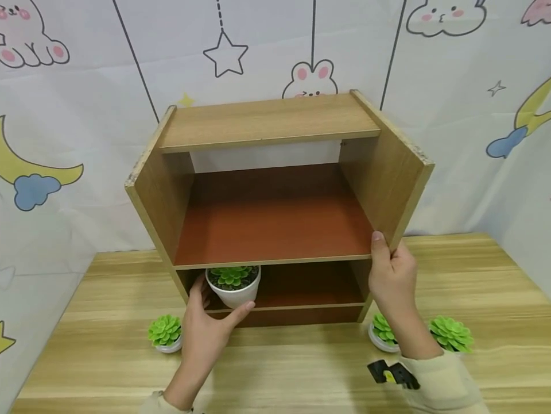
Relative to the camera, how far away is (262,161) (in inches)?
22.31

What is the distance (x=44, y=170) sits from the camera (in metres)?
0.526

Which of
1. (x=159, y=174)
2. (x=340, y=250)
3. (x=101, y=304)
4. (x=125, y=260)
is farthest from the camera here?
(x=125, y=260)

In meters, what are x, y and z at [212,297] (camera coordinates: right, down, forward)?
(-0.114, 0.180, 0.493)

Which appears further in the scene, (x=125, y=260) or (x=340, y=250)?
(x=125, y=260)

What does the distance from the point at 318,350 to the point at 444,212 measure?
1.457 ft

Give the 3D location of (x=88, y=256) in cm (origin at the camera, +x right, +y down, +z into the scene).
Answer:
(-47.8, 14.1, 66.9)

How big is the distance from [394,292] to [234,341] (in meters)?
0.320

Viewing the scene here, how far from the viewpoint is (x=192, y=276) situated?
1.492 feet

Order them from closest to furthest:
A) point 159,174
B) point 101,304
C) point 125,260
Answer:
point 159,174 → point 101,304 → point 125,260

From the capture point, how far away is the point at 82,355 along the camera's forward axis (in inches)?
19.68

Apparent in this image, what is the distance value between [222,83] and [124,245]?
52.9cm

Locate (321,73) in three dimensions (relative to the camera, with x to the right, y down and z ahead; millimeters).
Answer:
(74, -243, 471)

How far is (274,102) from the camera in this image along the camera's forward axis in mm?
485

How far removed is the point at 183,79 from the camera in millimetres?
449

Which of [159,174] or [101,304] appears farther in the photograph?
[101,304]

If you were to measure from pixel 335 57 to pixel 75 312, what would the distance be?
74.5cm

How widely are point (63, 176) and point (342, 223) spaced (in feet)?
1.855

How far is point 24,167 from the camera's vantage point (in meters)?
0.496

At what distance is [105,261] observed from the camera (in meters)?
0.681

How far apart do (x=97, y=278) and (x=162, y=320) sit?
265mm

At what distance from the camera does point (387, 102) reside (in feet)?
1.642
